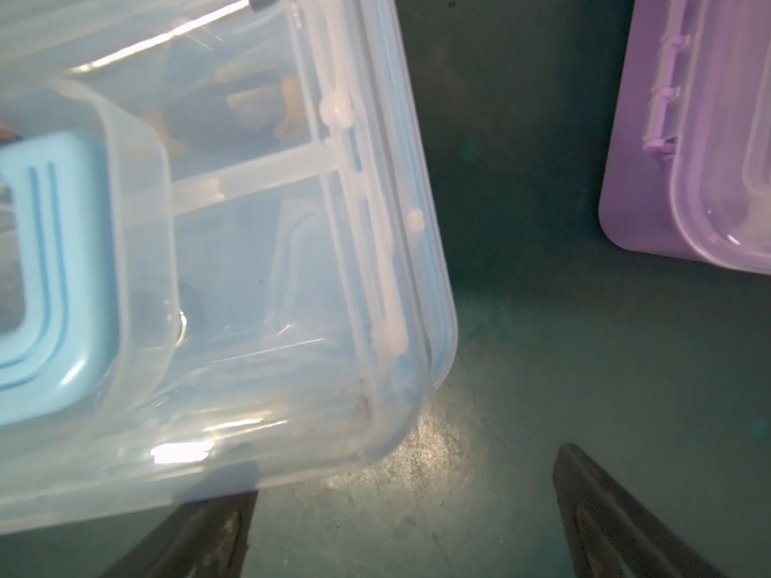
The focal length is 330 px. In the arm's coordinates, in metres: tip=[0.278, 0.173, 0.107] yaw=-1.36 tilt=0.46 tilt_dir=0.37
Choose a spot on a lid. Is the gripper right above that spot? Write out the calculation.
Lid: at (757, 104)
Spot straight below the gripper: (409, 376)
Gap right in the image ≈ 0.110 m
Gap up in the image ≈ 0.104 m
Image right, in the arm's axes = (cos(yaw), sin(yaw)) = (cos(-1.36), sin(-1.36)) = (0.209, -0.978)
Image up, in the arm's axes = (-sin(yaw), cos(yaw)) = (0.978, 0.209)
Move = gap right * image right + gap up * image up = 0.110 * (0.209, -0.978) + 0.104 * (0.978, 0.209) = (0.125, -0.086) m
New position = tip + move = (0.278, 0.173) + (0.125, -0.086) = (0.403, 0.087) m
Distance to move = sqrt(0.125^2 + (-0.086)^2) = 0.152 m
Lined up (within 0.02 m)? 0.152 >= 0.02, so no
